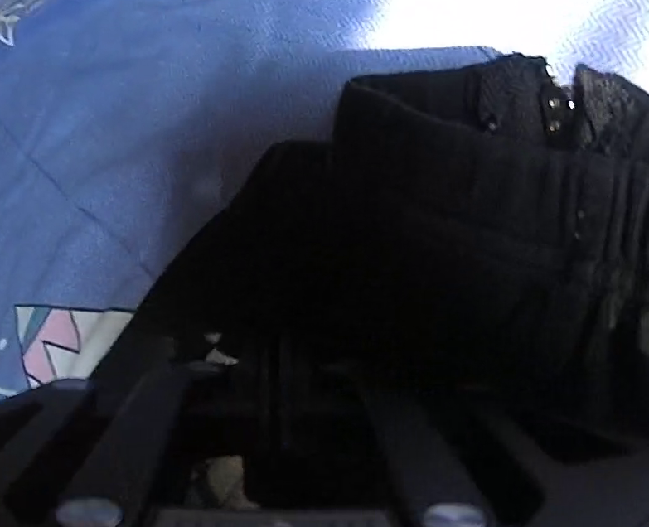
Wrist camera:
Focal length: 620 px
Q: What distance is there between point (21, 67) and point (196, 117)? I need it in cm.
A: 20.7
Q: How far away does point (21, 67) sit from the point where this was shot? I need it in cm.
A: 35.6
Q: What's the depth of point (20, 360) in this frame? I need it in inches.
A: 9.7
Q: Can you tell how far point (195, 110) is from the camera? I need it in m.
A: 0.230
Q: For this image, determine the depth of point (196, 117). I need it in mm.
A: 228
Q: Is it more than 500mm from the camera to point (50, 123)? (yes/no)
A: no
